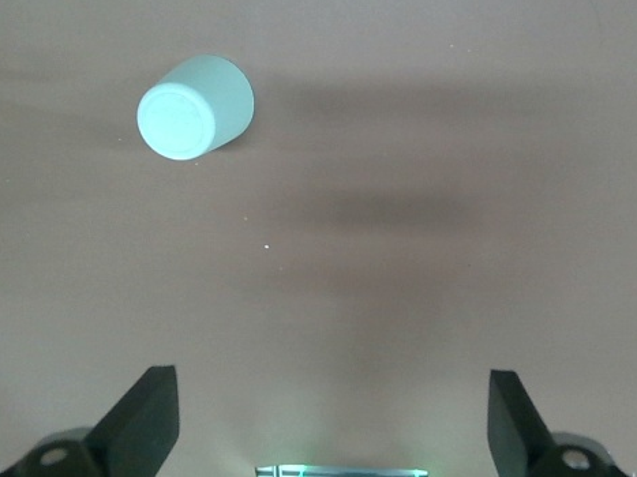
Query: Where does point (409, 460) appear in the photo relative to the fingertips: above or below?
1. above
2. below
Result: 2
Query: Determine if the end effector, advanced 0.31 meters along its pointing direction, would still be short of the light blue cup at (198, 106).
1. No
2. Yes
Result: 1
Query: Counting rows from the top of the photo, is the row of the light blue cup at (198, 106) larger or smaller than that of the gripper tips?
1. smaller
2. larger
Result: 1
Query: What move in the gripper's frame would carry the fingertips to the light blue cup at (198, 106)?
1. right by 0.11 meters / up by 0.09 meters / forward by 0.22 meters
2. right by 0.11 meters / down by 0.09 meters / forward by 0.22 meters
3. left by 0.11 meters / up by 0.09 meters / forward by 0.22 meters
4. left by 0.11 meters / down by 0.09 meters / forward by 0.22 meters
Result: 3
